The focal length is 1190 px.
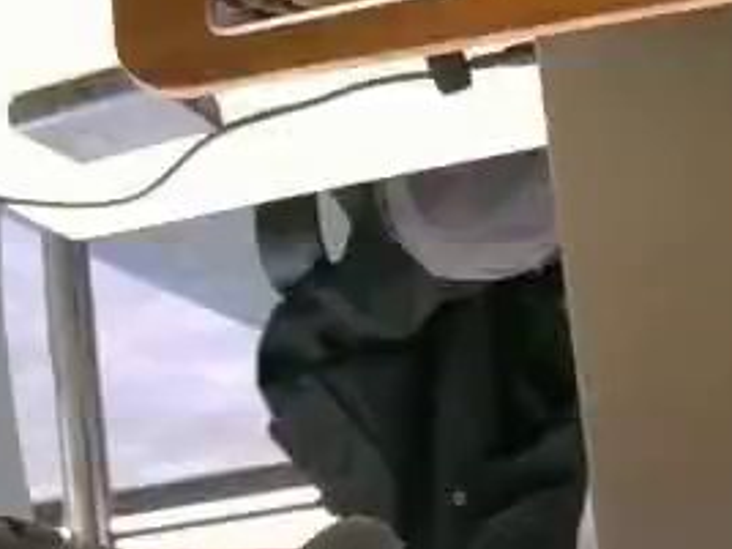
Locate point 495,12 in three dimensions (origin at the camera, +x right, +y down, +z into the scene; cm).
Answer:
(1.9, -3.8, 17.3)

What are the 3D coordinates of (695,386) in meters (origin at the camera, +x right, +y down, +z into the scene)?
(0.085, 0.029, 0.295)

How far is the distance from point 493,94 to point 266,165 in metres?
0.129

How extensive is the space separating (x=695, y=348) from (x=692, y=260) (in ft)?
0.089

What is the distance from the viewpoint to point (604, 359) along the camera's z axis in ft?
1.008

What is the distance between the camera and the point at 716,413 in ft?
0.951

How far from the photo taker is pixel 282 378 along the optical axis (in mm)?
901

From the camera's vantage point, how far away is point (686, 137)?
1.112 ft

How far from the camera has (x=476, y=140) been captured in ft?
1.956

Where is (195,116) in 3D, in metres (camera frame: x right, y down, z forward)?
(-0.069, -0.065, 0.512)

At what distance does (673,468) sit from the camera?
0.285m

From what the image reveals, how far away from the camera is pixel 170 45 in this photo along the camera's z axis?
185 mm

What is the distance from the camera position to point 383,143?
591 mm

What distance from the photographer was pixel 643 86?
13.92 inches
